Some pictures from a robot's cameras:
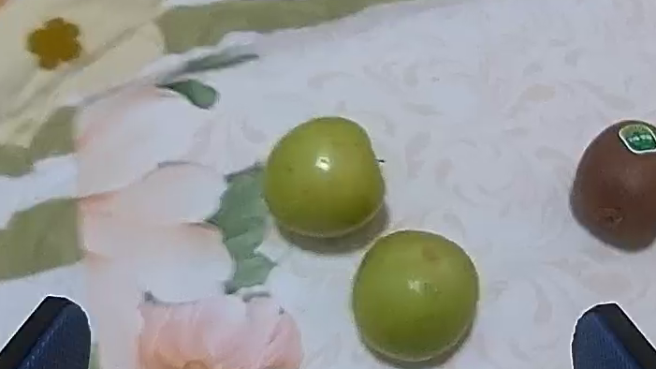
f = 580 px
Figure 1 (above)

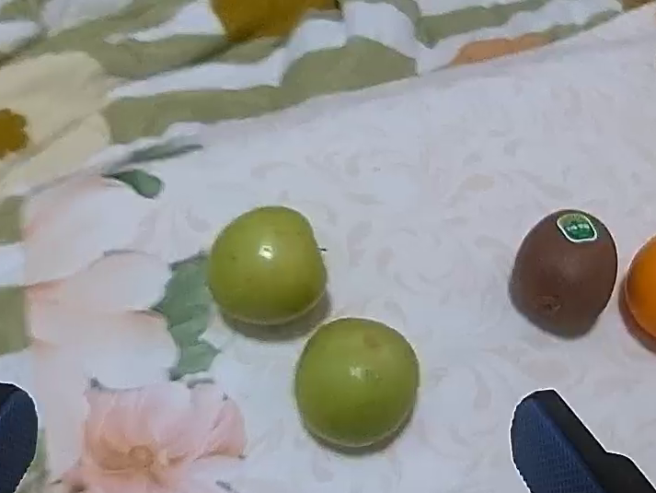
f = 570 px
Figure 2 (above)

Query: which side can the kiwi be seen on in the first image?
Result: right
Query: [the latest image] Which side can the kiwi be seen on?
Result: right
